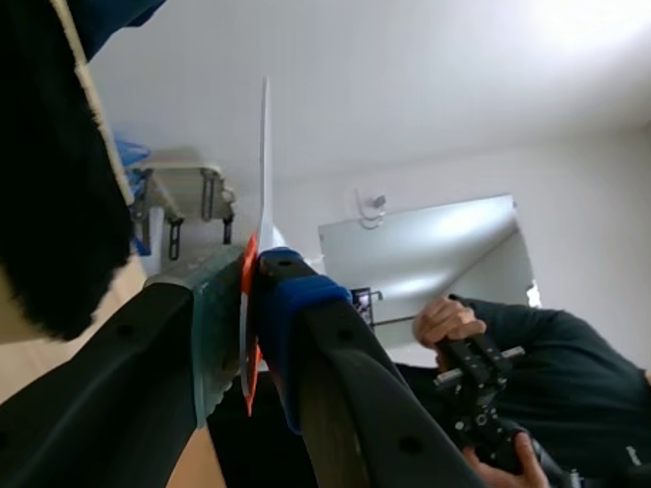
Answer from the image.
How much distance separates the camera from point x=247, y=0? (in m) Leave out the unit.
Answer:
1.43
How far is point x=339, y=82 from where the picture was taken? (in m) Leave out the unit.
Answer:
1.85
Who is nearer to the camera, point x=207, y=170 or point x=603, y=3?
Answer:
point x=603, y=3
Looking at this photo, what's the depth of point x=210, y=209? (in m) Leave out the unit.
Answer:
2.27
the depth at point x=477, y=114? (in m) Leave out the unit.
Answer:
2.18
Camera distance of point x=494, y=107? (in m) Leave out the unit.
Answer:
2.15
